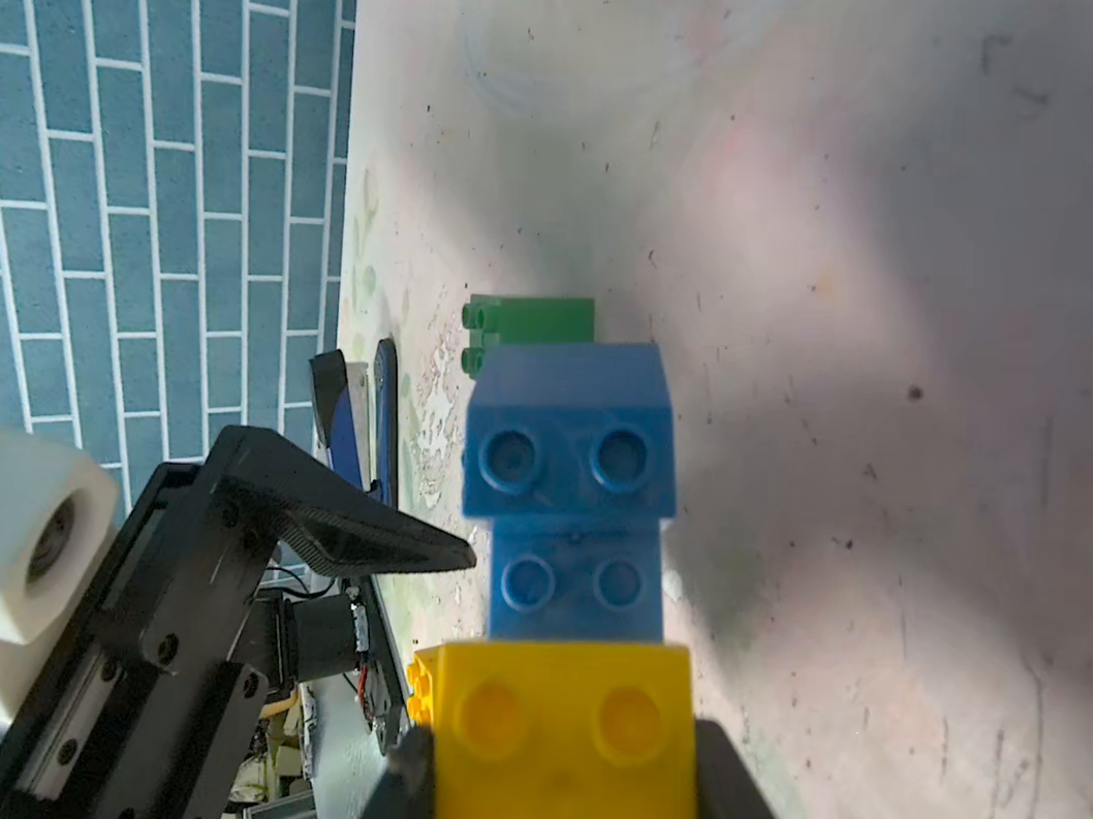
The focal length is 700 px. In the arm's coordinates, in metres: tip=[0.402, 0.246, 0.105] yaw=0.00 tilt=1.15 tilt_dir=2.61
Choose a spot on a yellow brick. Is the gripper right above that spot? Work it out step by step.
Yellow brick: pixel (563, 787)
Going straight down, the gripper lands at: (975, 636)
Offset right in the picture ≈ 0.014 m (measured parallel to the ground, though from here the point appears left of the landing spot)
Offset up in the picture ≈ 0.005 m (measured parallel to the ground, though from here the point appears below the landing spot)
Picture right, in the arm's axes = (cos(yaw), sin(yaw)) = (cos(0.00), sin(0.00)) = (1.000, 0.000)
Picture up, in the arm's axes = (-sin(yaw), cos(yaw)) = (0.000, 1.000)
Move = offset right × picture right + offset up × picture up = 0.014 × (1.000, 0.000) + 0.005 × (0.000, 1.000) = (0.014, 0.005) m
New position = tip + move = (0.402, 0.246) + (0.014, 0.005) = (0.416, 0.251) m
Length of the move = √(0.014² + 0.005²) = 0.015 m
Lined up (within 0.02 m)? 0.015 < 0.02, so yes
